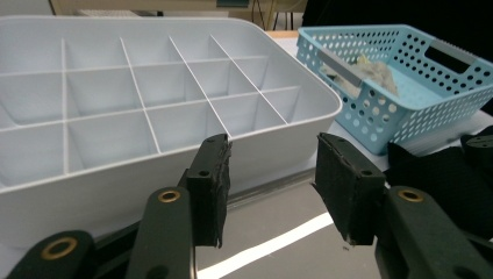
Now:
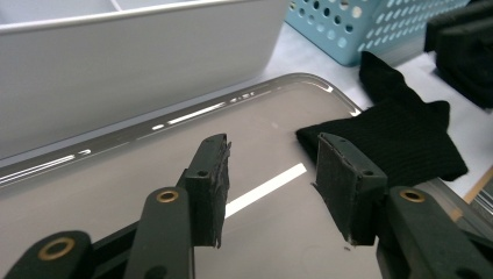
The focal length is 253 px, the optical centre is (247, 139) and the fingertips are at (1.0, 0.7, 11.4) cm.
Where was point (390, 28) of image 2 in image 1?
[414, 128]
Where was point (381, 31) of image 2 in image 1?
[407, 131]
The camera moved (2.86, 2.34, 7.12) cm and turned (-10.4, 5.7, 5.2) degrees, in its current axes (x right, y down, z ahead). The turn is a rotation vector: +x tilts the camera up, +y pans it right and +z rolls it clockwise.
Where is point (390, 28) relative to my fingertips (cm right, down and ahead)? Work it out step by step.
In image 1: (414, 128)
Lens distortion: small
Without the rotation = (414, 128) rotated by (10.4, -5.7, -5.2) degrees = (381, 69)
Disparity in y = 69 - 28 = 41 px
Pixels from centre = 69 - 139 = -70 px
Depth = (focal length * move down - pixels from centre * move ahead) / disparity = (253 * 2.34 - (-70) * 7.12) / 41 = (592.02 - (-498.4)) / 41 = 1090.42 / 41 = 26.6 cm
Right of the camera: about 15.2 cm
Down from the camera: about -11.8 cm
From the fingertips = (right, down, depth) - fingertips = (15.2, -11.8, 26.6) - (1.0, 0.7, 11.4) = (14.2, -12.5, 15.2) cm
Between the fingers? no
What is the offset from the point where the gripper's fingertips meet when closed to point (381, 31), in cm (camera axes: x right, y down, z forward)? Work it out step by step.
In image 1: (407, 131)
Lens distortion: small
Without the rotation = (407, 131) rotated by (10.4, -5.7, -5.2) degrees = (374, 73)
Disparity in y = 73 - 31 = 42 px
Pixels from centre = 73 - 139 = -66 px
Depth = (focal length * move down - pixels from centre * move ahead) / disparity = (253 * 2.34 - (-66) * 7.12) / 42 = (592.02 - (-469.92)) / 42 = 1061.94 / 42 = 25.3 cm
Right of the camera: about 13.7 cm
Down from the camera: about -10.8 cm
From the fingertips = (right, down, depth) - fingertips = (13.7, -10.8, 25.3) - (1.0, 0.7, 11.4) = (12.7, -11.5, 13.9) cm
Between the fingers? no
